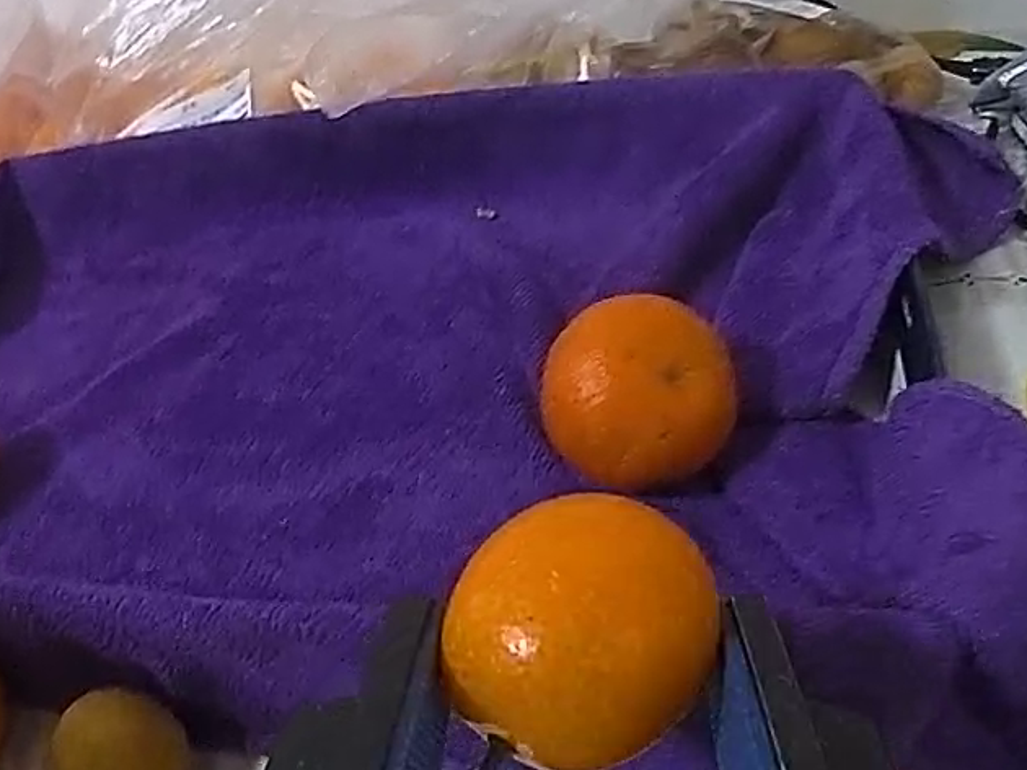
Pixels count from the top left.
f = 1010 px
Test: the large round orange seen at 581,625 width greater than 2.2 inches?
Nope.

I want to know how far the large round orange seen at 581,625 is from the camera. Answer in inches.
The camera sees the large round orange seen at 581,625 at a depth of 4.0 inches.

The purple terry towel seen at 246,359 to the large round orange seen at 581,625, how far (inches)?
A string stretched from the purple terry towel seen at 246,359 to the large round orange seen at 581,625 would measure 7.9 inches.

